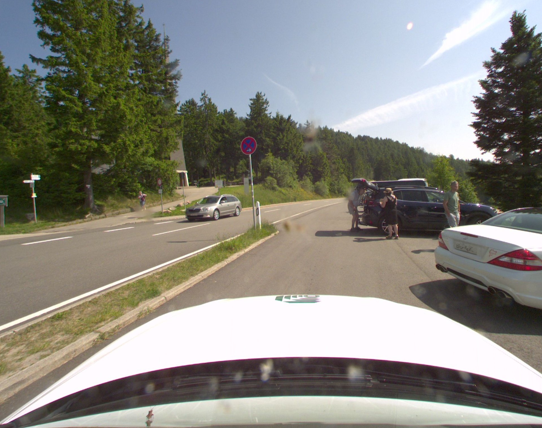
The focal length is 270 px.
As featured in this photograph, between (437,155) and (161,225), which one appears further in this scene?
(437,155)

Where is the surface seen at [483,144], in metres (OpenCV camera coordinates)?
(12.82, -4.14, 15.13)

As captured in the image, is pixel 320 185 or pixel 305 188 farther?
pixel 320 185

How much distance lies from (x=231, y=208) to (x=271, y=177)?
99.5 ft

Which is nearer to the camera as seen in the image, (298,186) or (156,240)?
(156,240)

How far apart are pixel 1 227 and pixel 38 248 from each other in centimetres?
1206

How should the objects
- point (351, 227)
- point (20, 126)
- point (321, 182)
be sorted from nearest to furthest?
point (351, 227)
point (20, 126)
point (321, 182)

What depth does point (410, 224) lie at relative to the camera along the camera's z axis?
8718 millimetres

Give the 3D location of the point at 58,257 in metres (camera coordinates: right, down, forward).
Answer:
(-5.26, 1.03, 7.40)

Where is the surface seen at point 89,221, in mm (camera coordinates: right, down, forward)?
(-12962, 478, 20888)

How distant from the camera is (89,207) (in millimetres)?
21906

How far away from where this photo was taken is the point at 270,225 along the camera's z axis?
32.7 feet

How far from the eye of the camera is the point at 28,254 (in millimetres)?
8019

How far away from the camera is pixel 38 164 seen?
24.6 m

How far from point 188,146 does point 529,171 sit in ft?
211

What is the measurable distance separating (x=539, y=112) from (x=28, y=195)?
112ft

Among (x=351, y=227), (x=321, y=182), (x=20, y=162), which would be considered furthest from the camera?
(x=321, y=182)

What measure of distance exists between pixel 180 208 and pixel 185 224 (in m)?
10.5

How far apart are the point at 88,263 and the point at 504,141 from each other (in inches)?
769

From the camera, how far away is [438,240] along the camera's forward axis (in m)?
4.34

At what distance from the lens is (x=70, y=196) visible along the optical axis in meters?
20.5

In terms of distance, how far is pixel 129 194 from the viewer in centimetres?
2597

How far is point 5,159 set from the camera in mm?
24434
